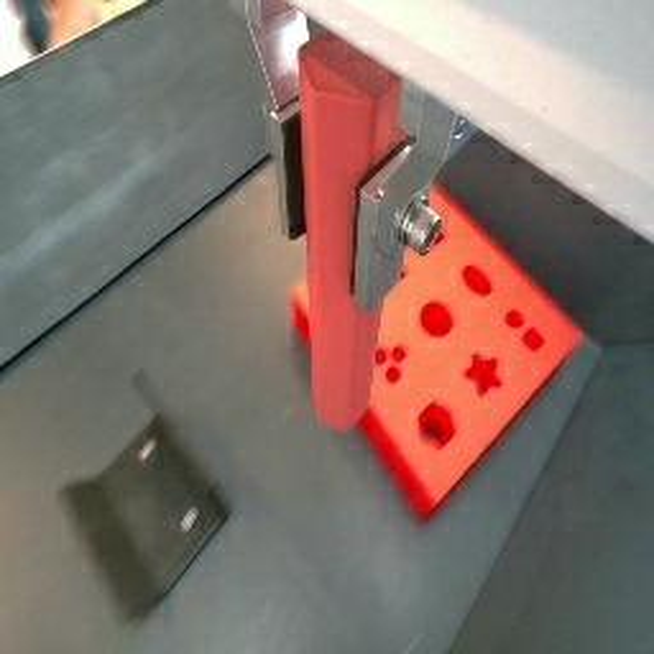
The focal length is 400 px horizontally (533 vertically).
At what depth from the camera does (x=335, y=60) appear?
0.110 metres

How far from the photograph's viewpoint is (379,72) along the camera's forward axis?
0.107 metres

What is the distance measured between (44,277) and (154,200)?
5.97 inches

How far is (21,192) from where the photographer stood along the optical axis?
467 mm

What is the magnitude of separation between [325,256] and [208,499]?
31.5 centimetres

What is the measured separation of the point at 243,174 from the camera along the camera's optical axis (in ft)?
2.001

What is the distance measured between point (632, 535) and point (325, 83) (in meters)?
0.376

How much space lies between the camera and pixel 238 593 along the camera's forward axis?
37.1cm

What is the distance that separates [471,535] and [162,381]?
0.358 metres

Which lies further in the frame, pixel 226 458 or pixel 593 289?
pixel 593 289

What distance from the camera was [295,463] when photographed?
42.4 centimetres

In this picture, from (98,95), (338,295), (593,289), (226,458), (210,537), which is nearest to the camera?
(338,295)

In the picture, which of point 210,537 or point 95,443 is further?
point 95,443

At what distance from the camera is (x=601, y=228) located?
1.426 feet

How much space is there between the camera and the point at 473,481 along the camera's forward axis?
0.416m

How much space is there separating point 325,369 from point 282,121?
9.7cm

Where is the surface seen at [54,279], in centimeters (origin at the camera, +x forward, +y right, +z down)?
(49.1, -32.9, -4.4)

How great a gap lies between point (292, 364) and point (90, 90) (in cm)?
36.4

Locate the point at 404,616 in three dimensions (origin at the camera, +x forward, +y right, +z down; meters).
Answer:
(0.363, 0.078, 0.200)

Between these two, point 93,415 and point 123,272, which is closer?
point 93,415

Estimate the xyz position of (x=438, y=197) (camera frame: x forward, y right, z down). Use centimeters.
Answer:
(52.9, 15.7, -12.9)

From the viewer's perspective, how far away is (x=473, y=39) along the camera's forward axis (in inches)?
2.65

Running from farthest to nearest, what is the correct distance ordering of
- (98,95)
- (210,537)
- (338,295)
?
(98,95)
(210,537)
(338,295)
